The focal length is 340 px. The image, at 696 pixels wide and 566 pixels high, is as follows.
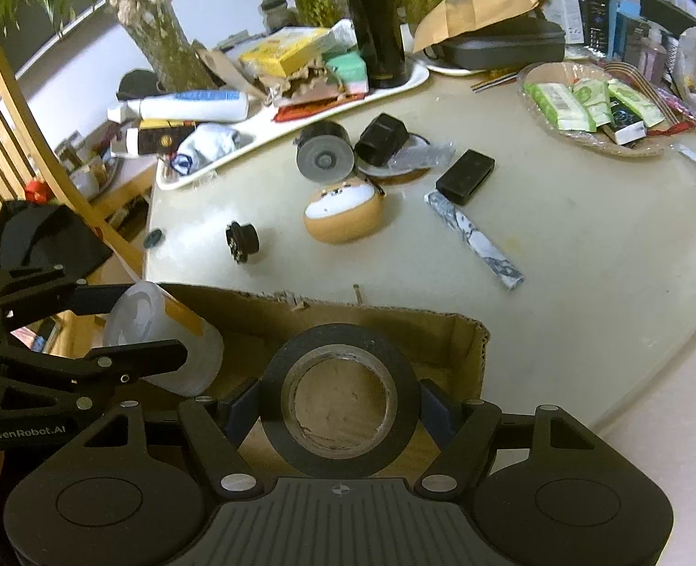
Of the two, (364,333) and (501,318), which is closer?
(364,333)

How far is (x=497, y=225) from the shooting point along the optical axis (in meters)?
0.281

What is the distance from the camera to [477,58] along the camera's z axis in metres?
0.379

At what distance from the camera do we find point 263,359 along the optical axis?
0.253 meters

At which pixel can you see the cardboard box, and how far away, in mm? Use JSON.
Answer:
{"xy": [463, 346], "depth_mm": 180}

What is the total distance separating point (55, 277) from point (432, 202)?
0.302 metres

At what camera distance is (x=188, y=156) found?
1.243 feet

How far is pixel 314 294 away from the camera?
28.4cm

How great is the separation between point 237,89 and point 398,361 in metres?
0.518

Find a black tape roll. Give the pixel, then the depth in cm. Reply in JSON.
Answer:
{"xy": [340, 404], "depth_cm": 22.2}

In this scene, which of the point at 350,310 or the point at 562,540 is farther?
the point at 350,310

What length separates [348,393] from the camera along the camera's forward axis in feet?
0.739

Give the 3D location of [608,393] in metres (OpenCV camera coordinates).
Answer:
(0.190, 0.076, 0.185)

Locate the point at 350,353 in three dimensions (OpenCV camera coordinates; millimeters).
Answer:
(1, 29, 142)

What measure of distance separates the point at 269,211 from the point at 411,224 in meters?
0.151

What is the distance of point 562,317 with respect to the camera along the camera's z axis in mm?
224

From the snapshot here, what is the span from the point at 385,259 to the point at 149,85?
2.464 ft

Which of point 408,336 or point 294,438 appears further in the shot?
point 408,336

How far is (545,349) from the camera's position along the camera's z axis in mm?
216
